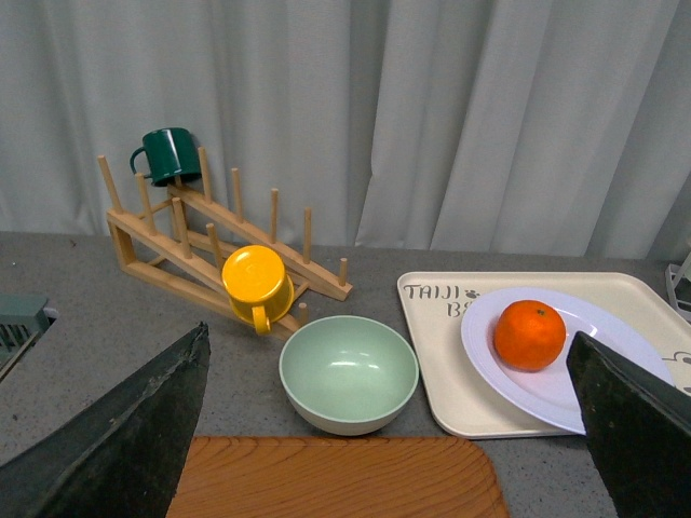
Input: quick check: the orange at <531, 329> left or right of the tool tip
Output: right
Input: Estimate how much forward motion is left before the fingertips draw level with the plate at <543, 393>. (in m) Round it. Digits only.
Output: 0.26
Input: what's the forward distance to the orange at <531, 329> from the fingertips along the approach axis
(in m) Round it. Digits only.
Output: 0.28
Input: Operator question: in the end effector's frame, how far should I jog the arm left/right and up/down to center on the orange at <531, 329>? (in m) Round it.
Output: right: 0.19, down: 0.22
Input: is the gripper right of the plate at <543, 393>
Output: No
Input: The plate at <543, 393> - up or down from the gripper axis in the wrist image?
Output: down
